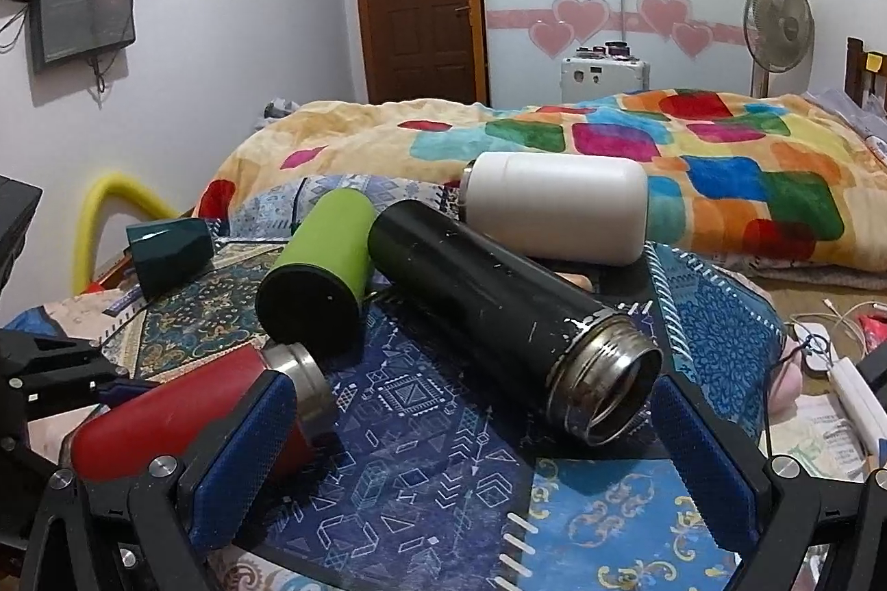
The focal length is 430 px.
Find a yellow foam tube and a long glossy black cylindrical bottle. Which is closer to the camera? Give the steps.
Yellow foam tube: at (124, 187), depth ≈ 103.5 cm
Long glossy black cylindrical bottle: at (565, 350), depth ≈ 15.9 cm
Comparison: 15.9 < 103.5
Closer to the camera: long glossy black cylindrical bottle
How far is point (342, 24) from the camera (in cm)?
246.6
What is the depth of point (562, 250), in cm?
30.5
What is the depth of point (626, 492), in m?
0.154
